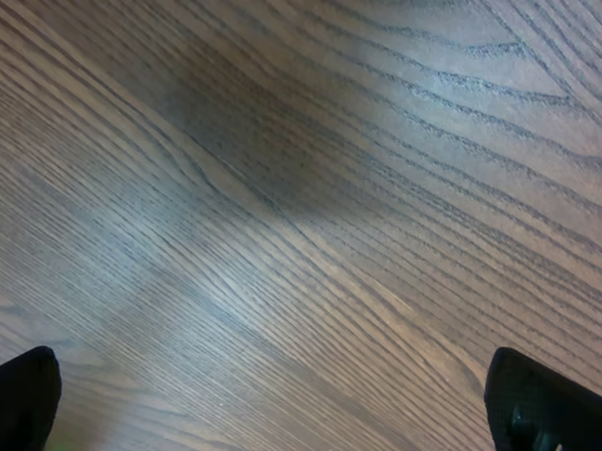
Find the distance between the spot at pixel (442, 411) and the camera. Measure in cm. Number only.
26.2
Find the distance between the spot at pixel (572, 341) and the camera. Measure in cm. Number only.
23.5
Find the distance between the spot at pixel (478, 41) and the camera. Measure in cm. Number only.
17.3
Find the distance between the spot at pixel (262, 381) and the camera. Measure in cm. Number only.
25.8
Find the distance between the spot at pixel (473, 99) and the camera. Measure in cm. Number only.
18.3
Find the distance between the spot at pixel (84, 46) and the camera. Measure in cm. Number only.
17.6
